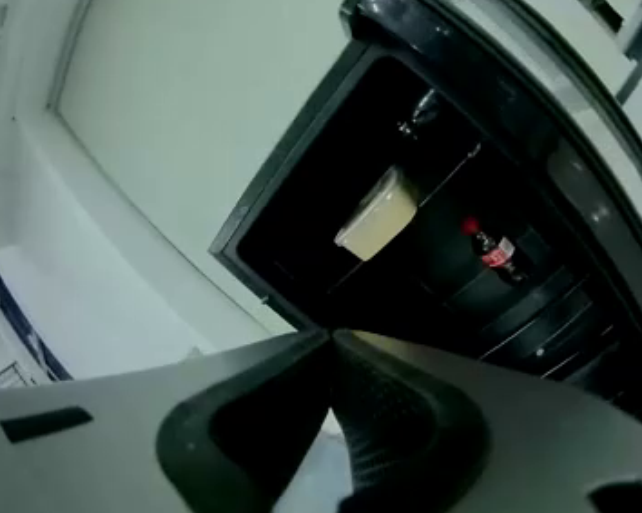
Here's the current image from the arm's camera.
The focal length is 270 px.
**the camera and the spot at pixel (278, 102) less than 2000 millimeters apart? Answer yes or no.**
yes

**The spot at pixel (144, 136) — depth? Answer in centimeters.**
101.4

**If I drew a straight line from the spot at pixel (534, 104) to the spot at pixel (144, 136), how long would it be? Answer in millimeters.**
1344

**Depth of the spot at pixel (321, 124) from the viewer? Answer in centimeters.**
26.8

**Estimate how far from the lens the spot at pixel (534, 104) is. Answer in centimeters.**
15.7

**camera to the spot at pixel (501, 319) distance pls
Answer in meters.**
0.637

